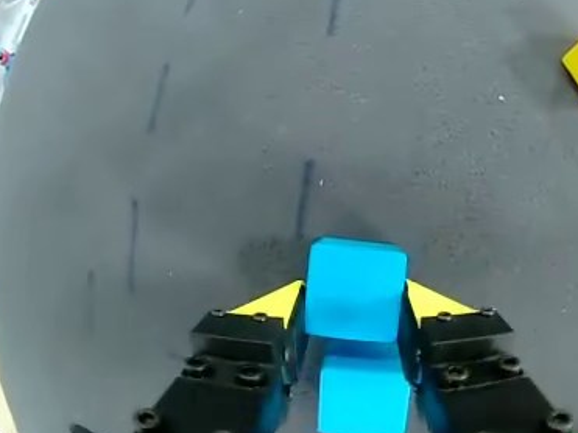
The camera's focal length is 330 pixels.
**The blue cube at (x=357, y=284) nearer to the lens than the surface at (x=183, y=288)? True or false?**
True.

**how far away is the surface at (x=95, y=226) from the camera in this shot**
15.8 cm.

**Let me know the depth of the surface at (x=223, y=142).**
14.0 cm.

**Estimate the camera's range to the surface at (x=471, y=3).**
11.2 cm.

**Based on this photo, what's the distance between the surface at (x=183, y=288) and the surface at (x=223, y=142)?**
6.9 cm.

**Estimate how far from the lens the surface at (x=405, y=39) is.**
12.1 cm.

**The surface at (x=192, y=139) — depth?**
14.4 cm.

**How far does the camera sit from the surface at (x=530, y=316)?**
10.7 cm.

